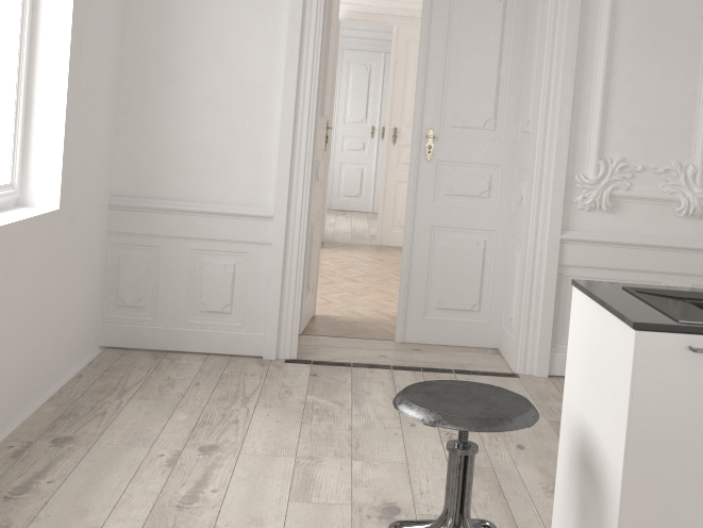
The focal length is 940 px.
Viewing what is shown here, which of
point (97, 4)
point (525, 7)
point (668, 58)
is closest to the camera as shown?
point (97, 4)

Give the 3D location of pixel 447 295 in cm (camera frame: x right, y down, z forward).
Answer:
(58, 19, 575)

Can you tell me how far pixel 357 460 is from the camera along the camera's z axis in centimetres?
376

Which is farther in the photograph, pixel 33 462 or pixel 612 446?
pixel 33 462

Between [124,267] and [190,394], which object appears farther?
[124,267]

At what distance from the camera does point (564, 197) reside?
511 cm

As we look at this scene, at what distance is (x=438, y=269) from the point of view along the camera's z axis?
5.73 metres

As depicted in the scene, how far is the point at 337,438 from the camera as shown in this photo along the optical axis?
400 centimetres

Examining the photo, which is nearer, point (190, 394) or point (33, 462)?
point (33, 462)

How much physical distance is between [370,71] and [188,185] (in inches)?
363

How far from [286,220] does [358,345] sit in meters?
0.99

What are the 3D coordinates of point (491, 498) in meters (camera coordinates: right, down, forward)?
(0.51, 0.84, 3.46)

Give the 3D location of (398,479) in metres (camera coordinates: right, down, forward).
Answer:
(0.18, 0.79, 3.59)

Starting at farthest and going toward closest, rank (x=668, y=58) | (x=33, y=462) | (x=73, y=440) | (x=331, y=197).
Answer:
(x=331, y=197), (x=668, y=58), (x=73, y=440), (x=33, y=462)

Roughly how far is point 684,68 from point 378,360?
2347 mm

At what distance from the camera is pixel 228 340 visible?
5197 mm

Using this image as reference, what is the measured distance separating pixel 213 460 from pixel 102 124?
1965mm

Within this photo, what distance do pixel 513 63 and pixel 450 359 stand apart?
180 centimetres

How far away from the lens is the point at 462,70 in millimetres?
5545

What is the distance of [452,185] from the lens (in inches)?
222

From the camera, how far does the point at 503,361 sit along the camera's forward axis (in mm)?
5506

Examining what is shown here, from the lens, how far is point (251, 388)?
4642 mm

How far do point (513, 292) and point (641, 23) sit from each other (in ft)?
5.44
